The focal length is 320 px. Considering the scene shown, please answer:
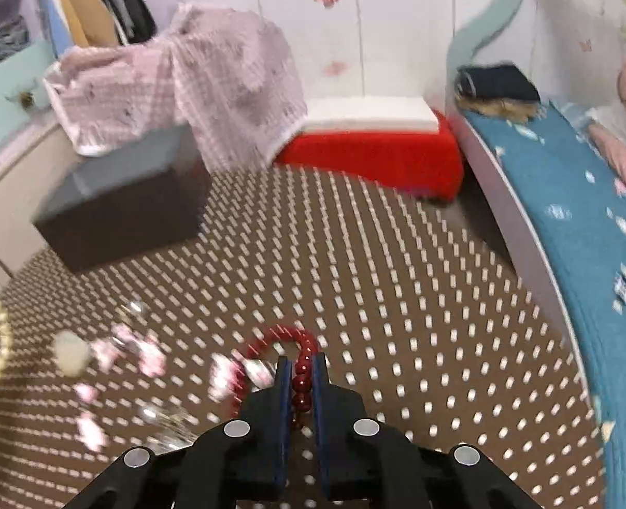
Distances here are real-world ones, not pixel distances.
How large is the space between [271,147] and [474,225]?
86.2 centimetres

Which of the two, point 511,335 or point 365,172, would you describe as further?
point 365,172

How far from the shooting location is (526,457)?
0.10m

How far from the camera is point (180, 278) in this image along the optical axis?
0.21 m

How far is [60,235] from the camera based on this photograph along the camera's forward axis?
0.21m

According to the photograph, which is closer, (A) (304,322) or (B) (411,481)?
(B) (411,481)

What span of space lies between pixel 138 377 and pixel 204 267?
0.09 metres

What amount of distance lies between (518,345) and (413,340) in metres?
0.06

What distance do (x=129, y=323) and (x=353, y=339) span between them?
5.92 inches

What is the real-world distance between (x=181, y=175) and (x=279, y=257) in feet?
0.31

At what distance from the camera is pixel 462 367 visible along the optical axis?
0.14m

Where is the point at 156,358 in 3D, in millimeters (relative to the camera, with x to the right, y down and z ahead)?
(-92, 59, 165)

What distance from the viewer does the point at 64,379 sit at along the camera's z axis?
0.533 ft

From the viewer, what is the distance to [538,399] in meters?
0.12

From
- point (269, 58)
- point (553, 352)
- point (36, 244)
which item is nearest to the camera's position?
point (553, 352)

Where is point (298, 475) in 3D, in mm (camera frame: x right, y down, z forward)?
(-6, 98, 119)

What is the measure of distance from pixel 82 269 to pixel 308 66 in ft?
4.38

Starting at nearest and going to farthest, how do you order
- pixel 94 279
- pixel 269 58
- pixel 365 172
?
pixel 94 279
pixel 269 58
pixel 365 172

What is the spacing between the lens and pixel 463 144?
111.7cm

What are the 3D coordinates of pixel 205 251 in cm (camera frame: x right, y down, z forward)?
(-8.0, -0.3, 23.0)

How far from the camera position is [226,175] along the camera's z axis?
0.30m

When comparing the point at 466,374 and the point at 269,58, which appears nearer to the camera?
the point at 466,374

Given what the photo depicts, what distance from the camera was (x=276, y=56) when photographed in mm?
1023
